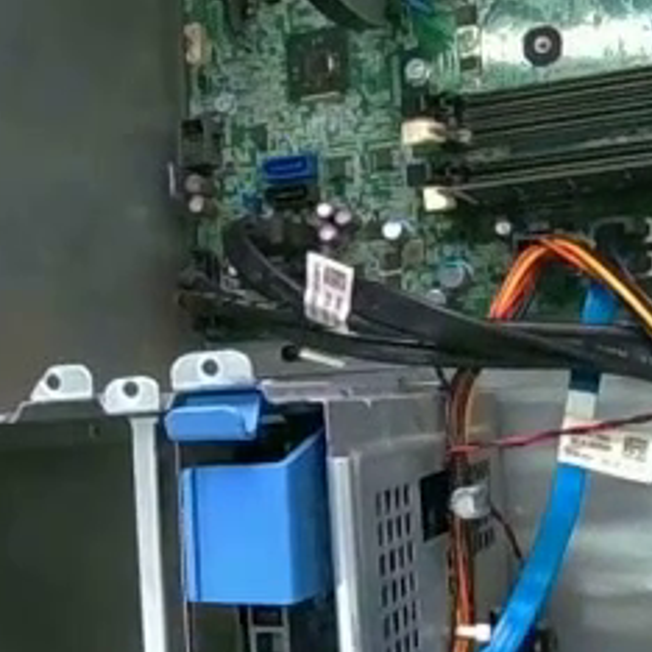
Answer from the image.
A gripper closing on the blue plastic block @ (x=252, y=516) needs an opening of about 28 millimetres.
